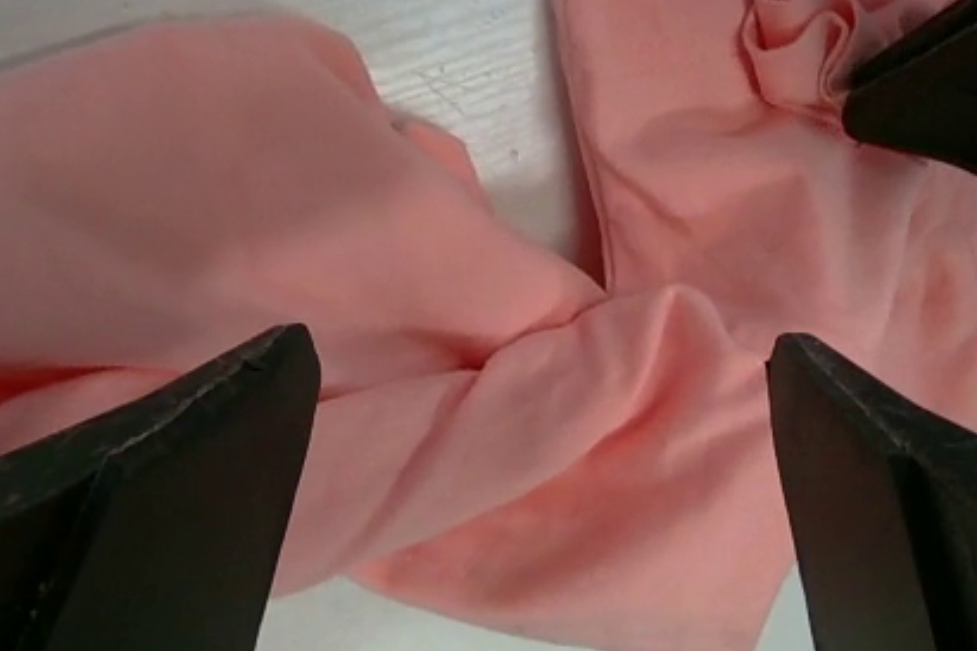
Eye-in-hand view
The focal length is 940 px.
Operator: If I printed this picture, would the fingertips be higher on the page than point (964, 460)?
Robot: Yes.
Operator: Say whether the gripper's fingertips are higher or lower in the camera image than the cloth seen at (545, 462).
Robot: Higher.
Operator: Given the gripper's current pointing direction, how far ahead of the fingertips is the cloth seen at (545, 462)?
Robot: 1.1cm.
